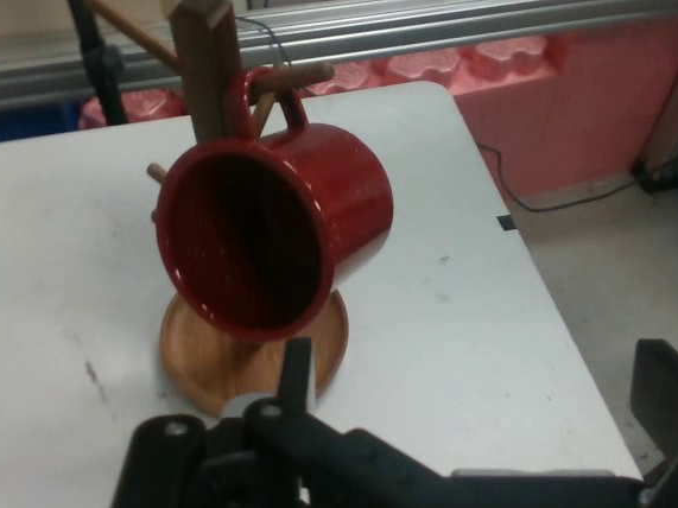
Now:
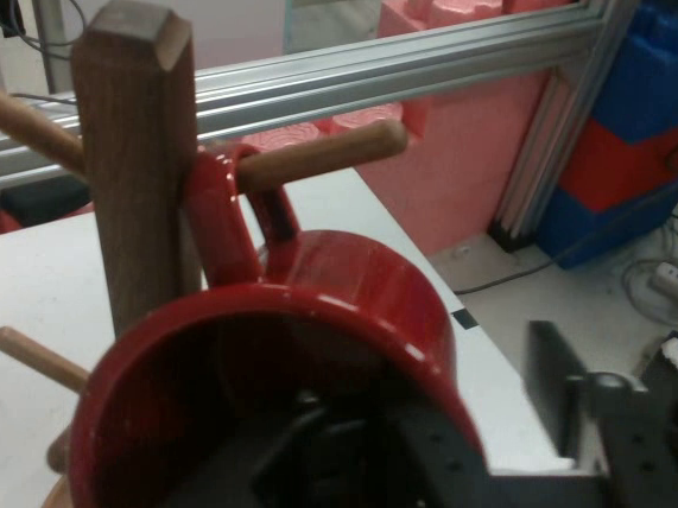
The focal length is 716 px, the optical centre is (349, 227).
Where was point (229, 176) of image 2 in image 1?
[246, 83]
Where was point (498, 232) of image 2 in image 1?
[640, 171]
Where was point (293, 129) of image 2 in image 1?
[437, 54]
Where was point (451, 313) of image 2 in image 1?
[496, 217]
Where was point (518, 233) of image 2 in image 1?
[661, 175]
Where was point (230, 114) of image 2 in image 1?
[369, 38]
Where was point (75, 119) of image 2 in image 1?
[247, 33]
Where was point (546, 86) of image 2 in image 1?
out of view
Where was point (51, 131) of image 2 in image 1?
[167, 52]
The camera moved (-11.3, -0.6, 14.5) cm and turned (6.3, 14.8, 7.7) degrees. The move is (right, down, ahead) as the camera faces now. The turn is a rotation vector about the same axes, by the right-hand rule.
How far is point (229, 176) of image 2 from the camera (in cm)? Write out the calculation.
In image 1: (246, 83)
Lens distortion: small
With the camera's turn undone = (246, 83) rotated by (-6.3, -14.8, -7.7) degrees = (34, 185)
Parallax in x = 34 - 229 = -195 px
Pixels from centre = 34 - 349 = -315 px
Depth = (focal length × move right - pixels from centre × move ahead) / parallax = (716 × (-11.3) - (-315) × 14.5) / (-195) = (-8090.8 - (-4567.5)) / (-195) = -3523.3 / (-195) = 18.1 cm
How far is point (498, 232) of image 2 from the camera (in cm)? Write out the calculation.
In image 1: (640, 171)
Lens distortion: small
With the camera's turn undone = (640, 171) rotated by (-6.3, -14.8, -7.7) degrees = (436, 227)
Parallax in x = 436 - 498 = -62 px
Pixels from centre = 436 - 349 = 87 px
Depth = (focal length × move right - pixels from centre × move ahead) / parallax = (716 × (-11.3) - 87 × 14.5) / (-62) = (-8090.8 - 1261.5) / (-62) = -9352.3 / (-62) = 150.8 cm
